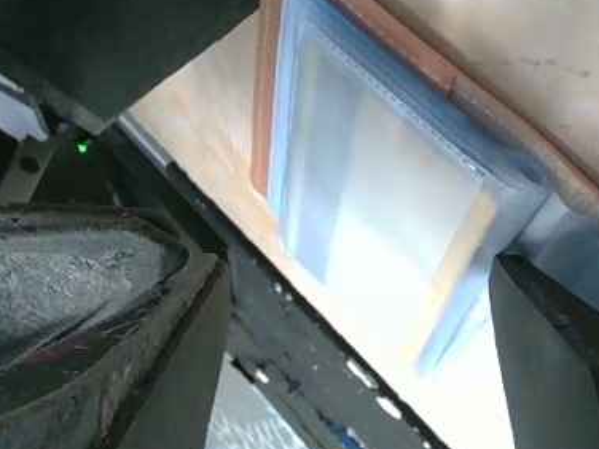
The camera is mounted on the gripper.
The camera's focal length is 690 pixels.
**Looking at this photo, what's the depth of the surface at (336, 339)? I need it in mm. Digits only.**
266

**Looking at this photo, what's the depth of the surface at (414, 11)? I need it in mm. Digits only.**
131

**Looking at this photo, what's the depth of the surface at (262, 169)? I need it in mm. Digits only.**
230

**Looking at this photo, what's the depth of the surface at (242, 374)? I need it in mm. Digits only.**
373

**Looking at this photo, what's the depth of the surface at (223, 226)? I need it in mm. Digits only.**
300

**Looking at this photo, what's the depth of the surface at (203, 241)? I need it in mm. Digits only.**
311

